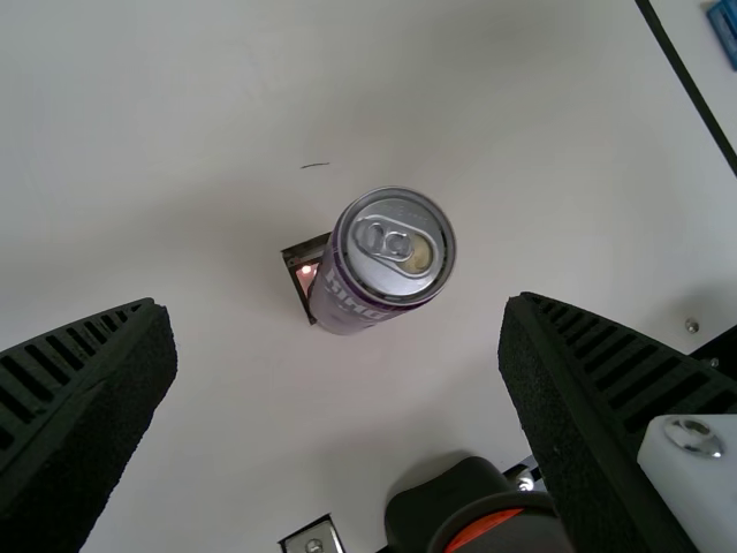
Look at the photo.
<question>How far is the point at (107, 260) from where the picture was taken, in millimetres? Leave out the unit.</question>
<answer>310</answer>
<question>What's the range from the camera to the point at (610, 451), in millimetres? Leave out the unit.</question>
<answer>69</answer>
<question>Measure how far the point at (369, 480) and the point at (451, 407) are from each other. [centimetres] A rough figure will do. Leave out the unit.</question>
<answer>8</answer>
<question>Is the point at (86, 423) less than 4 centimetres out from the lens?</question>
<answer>no</answer>
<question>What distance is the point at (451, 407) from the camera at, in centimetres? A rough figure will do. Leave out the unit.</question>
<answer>34</answer>
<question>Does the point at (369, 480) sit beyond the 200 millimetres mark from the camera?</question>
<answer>yes</answer>
